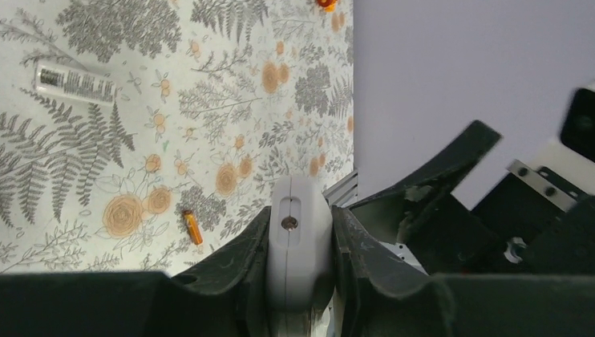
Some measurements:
Need depth of pixel (512, 24) from the camera. I need it in cm. Leave out the unit. -> 67.1
Check: pixel (422, 233) nearer than 10 centimeters to camera? -> No
Need depth of pixel (213, 59) from the camera. I need it in cm. Leave out the unit. -> 41.1
From where the camera stands, is pixel (39, 133) or pixel (92, 255) closer? -> pixel (39, 133)
Range to pixel (58, 233)? I need it in cm. Leave out the unit. -> 27.7
What's the z-distance of pixel (22, 129) from the camera? I need it in cm. Leave out the unit. -> 25.0
Kindly provide the distance between pixel (422, 233) and pixel (512, 24). I need it in cm. Leave out the unit. -> 64.9
